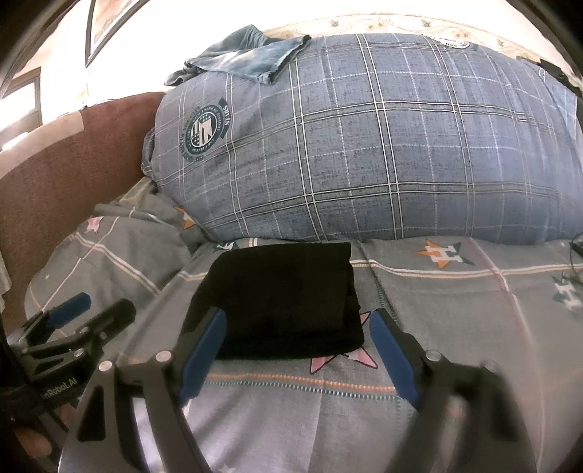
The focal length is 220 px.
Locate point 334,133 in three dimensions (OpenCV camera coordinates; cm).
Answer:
(7.0, -21.4, 36.7)

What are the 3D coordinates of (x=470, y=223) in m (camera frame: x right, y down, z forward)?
(0.337, -0.052, 0.337)

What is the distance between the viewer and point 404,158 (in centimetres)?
34.2

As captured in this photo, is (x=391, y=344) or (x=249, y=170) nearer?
(x=391, y=344)

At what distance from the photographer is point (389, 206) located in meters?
0.378

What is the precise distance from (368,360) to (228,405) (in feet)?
0.498

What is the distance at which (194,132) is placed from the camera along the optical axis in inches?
17.89

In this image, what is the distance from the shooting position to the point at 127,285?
338mm

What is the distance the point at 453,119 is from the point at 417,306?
1.138 ft

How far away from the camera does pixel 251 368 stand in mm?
219

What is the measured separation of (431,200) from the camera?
348 millimetres

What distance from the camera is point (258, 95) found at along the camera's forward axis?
0.386 m

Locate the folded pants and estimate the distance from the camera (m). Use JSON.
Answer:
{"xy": [284, 302], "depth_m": 0.223}

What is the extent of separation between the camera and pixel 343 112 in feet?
1.152

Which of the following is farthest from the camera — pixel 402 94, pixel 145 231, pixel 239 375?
pixel 145 231

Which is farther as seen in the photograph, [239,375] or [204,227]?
[204,227]

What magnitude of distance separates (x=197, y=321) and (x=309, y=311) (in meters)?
0.124

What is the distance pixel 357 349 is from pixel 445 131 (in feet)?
1.285
